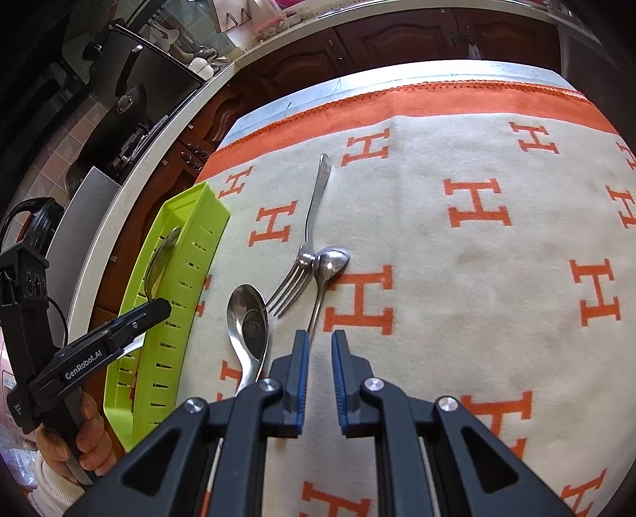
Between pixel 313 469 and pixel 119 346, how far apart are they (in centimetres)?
15.3

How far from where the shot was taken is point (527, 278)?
0.351 feet

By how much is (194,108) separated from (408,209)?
605 millimetres

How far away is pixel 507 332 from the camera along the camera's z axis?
103 mm

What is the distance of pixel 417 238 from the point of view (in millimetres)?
151

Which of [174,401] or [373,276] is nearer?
[373,276]

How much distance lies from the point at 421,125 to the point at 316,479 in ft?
0.991

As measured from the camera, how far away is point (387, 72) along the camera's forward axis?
0.275m

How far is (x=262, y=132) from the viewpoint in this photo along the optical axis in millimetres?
322

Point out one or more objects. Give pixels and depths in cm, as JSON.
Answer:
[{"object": "fork", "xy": [313, 210], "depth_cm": 19.8}, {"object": "tray", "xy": [198, 222], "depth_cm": 21.5}, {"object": "cream cloth", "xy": [456, 278], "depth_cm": 12.9}, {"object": "medium spoon", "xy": [249, 318], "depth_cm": 18.1}, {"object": "small spoon", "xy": [332, 259], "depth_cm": 17.0}]

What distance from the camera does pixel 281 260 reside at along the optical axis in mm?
195

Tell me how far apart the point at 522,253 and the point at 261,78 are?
2.909 feet

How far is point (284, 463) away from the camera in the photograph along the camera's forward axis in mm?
125

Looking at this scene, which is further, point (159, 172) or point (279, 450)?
point (159, 172)

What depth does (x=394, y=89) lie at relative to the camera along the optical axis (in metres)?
0.230

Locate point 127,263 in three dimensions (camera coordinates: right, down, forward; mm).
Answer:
(-369, -20, 360)

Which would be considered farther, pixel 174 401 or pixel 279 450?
pixel 174 401

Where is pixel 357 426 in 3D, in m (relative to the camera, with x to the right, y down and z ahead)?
(0.012, 0.049, 0.066)
